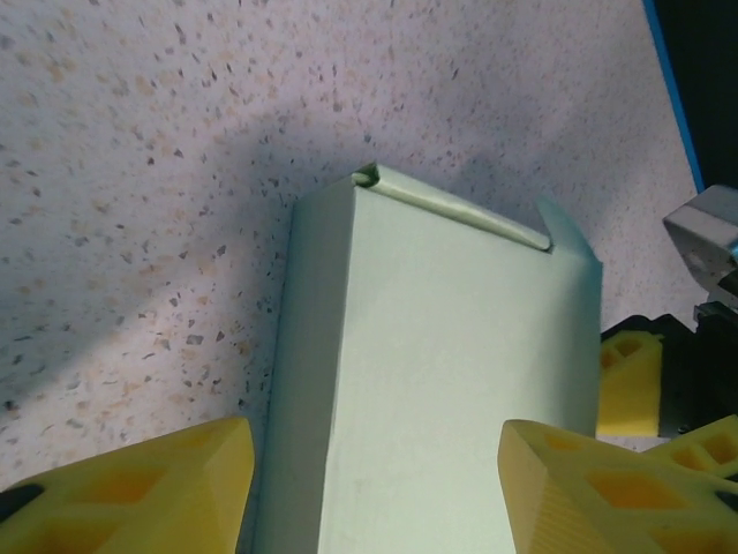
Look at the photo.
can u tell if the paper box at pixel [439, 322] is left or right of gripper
right
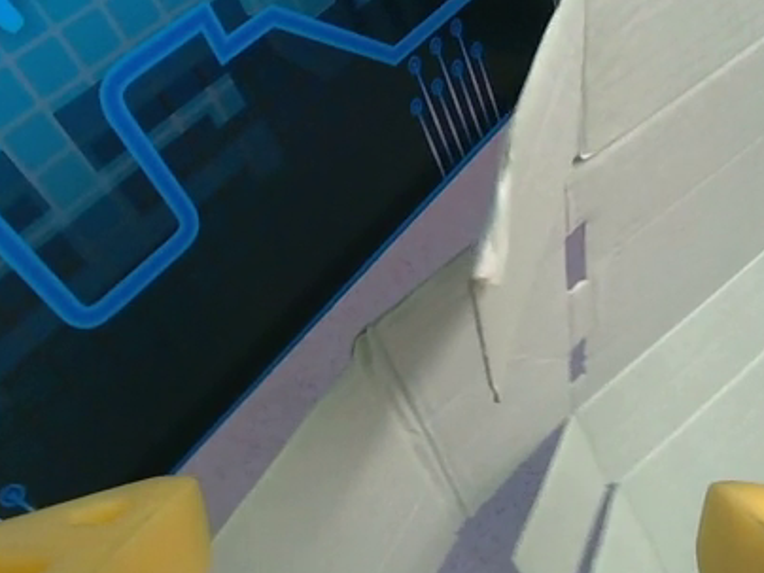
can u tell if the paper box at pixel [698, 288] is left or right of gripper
right
